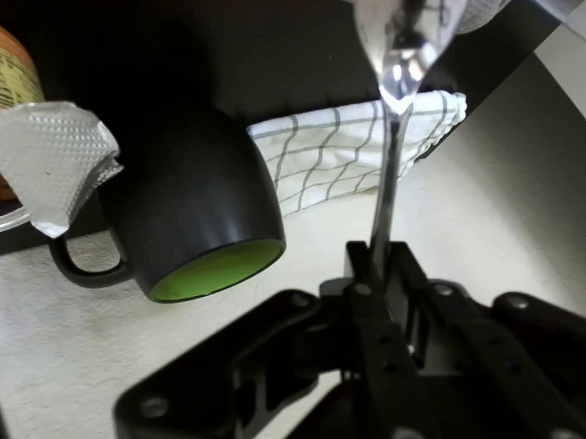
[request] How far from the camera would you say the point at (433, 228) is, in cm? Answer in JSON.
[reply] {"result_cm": 54.4}
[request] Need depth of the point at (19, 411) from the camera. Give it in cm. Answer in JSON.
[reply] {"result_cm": 32.6}
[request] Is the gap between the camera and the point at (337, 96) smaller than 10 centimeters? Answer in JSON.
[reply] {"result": false}
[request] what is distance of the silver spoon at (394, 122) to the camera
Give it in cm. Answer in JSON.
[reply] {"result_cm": 14.6}
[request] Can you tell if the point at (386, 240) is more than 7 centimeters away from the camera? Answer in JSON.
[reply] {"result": true}
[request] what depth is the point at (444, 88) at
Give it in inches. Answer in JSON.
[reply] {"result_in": 16.5}
